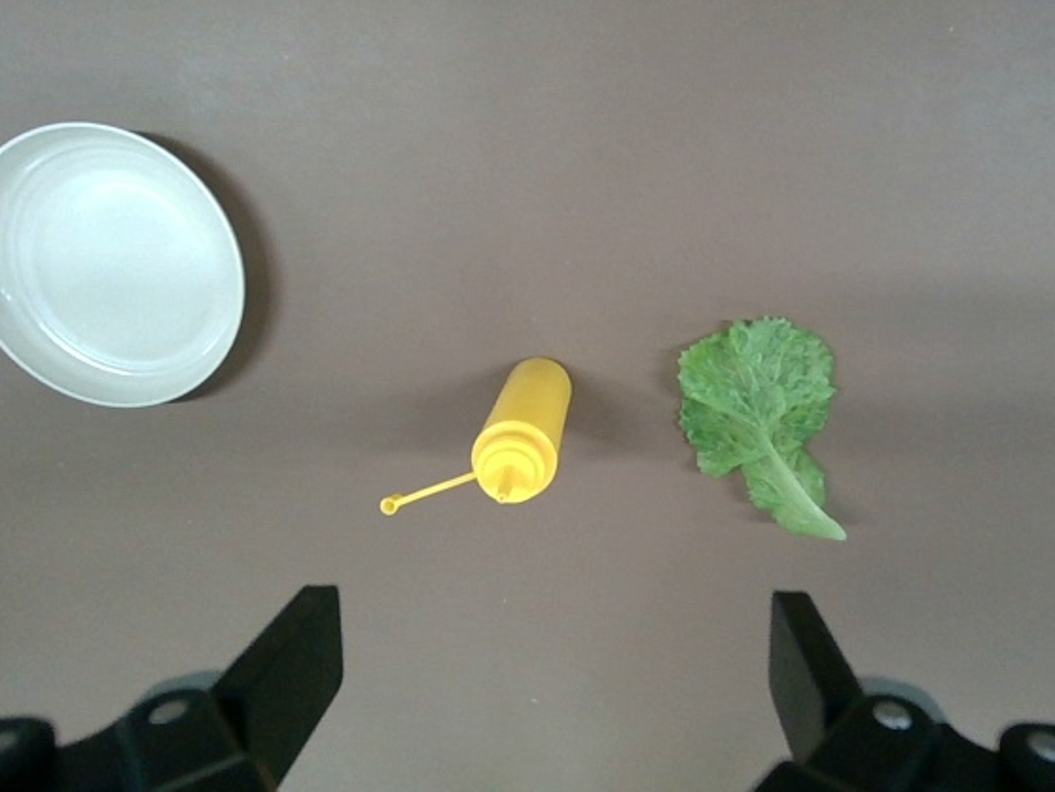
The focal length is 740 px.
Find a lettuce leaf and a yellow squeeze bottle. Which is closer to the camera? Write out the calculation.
Lettuce leaf: at (760, 393), depth ≈ 51.2 cm
Yellow squeeze bottle: at (516, 451), depth ≈ 38.8 cm
Comparison: 38.8 < 51.2
Closer: yellow squeeze bottle
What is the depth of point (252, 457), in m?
0.562
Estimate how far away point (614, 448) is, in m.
0.546
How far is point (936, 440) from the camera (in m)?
0.533
